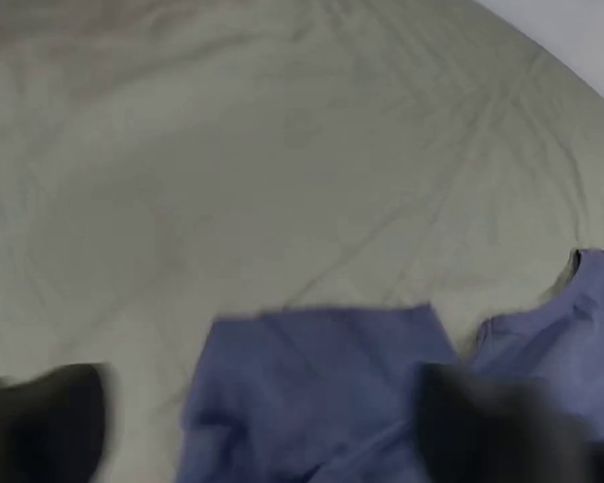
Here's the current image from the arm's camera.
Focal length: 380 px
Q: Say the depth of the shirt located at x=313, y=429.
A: 17.9 cm
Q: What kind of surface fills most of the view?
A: It is a wrinkled beige-grey cloth, like a bedsheet.
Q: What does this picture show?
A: A blue garment, which looks like a shirt, lies spread on wrinkled beige-grey fabric, with blurry dark shapes at the lower edges of the view.
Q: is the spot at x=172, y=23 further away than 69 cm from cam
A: no
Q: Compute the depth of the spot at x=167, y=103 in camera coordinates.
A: 26.2 cm
